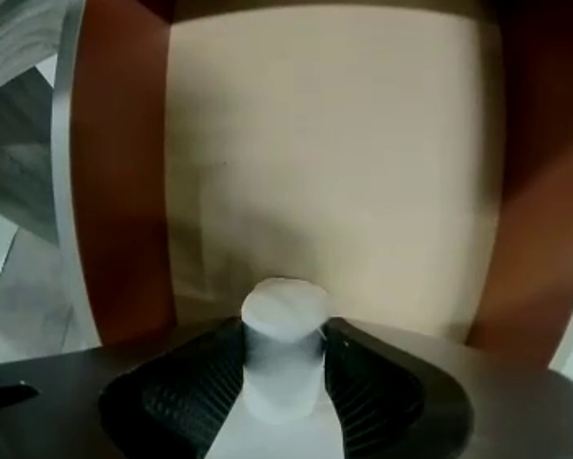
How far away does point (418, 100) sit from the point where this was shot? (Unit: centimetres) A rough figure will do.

~8 cm

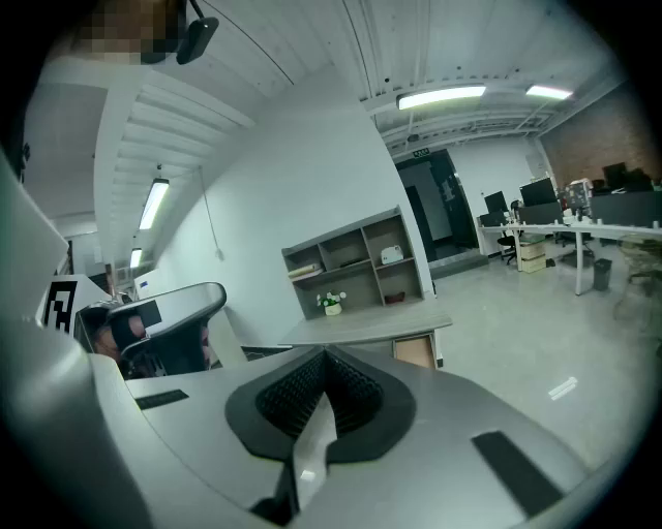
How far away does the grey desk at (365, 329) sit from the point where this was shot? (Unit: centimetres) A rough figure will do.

~77 cm

